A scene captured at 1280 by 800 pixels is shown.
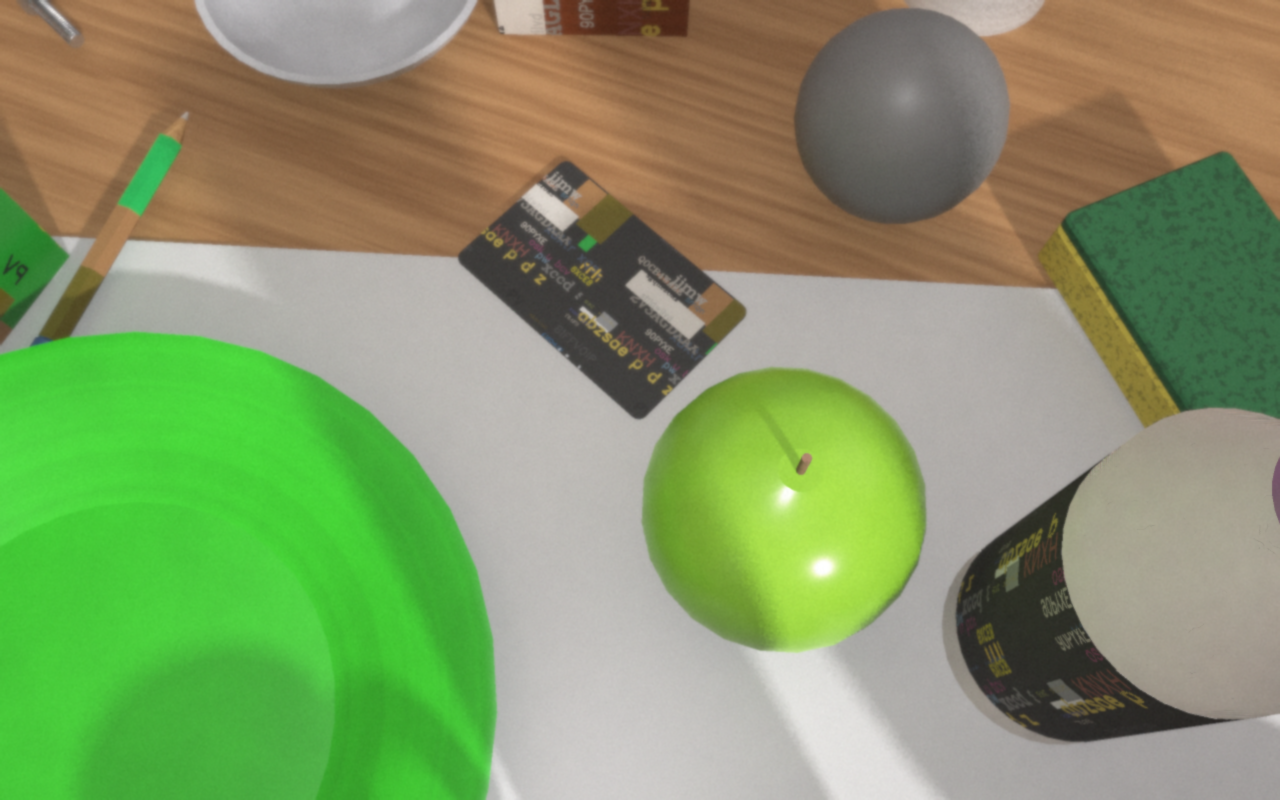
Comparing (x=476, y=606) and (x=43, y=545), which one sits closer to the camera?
(x=476, y=606)

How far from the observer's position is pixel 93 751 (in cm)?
30.9

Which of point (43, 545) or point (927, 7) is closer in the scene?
point (43, 545)

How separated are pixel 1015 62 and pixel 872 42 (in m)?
0.103

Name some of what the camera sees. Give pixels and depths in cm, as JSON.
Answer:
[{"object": "ball", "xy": [901, 115], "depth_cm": 32.0}, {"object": "bolt", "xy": [53, 20], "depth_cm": 39.5}]

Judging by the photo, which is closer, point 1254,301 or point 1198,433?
point 1198,433

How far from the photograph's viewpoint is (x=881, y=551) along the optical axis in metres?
0.271

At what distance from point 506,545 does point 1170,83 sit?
0.956 feet

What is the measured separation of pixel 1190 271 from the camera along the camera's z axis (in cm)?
33.8

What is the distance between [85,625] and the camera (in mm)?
322

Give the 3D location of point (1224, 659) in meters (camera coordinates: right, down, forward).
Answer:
(0.109, 0.048, 0.204)

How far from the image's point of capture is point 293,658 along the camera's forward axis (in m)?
0.319

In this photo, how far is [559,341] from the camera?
358 millimetres

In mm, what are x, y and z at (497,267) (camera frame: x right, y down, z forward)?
(-48, -45, 367)

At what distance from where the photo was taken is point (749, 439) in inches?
10.78

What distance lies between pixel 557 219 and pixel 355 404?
97 millimetres

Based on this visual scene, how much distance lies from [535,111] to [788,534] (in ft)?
0.657

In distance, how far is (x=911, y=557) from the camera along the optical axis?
0.924 feet
